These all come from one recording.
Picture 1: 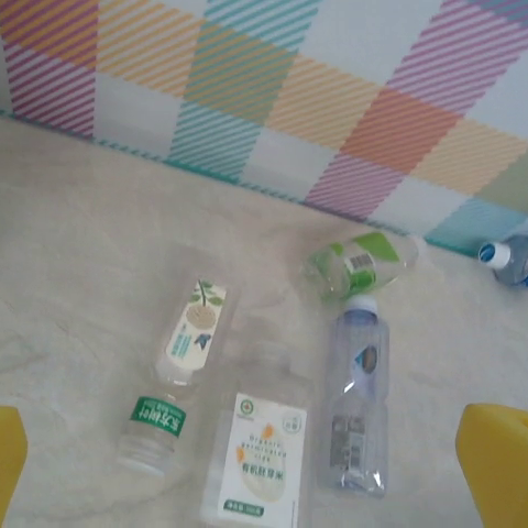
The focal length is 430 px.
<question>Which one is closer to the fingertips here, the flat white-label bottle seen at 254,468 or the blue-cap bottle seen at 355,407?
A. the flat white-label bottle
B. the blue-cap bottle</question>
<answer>A. the flat white-label bottle</answer>
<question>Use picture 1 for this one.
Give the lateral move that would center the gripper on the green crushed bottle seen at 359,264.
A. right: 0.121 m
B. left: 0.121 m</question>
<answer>A. right: 0.121 m</answer>
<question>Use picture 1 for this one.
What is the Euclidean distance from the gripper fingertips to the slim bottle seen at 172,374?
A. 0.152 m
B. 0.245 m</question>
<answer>B. 0.245 m</answer>
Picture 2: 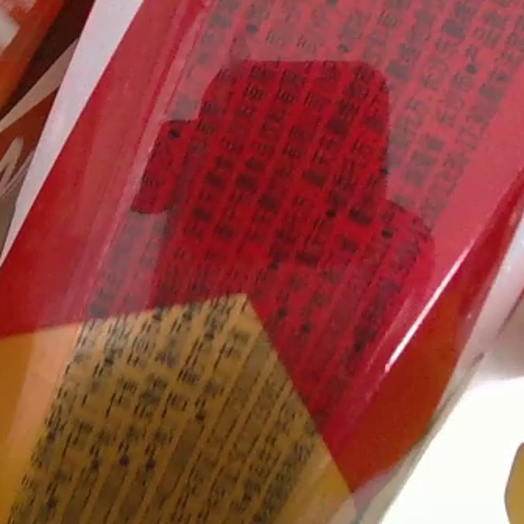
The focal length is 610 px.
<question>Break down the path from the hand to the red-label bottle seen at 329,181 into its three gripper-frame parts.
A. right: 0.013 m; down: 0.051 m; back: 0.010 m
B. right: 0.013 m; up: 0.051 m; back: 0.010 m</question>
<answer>B. right: 0.013 m; up: 0.051 m; back: 0.010 m</answer>
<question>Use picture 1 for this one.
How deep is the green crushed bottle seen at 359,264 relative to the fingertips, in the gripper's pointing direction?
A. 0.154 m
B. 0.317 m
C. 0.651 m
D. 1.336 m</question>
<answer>B. 0.317 m</answer>
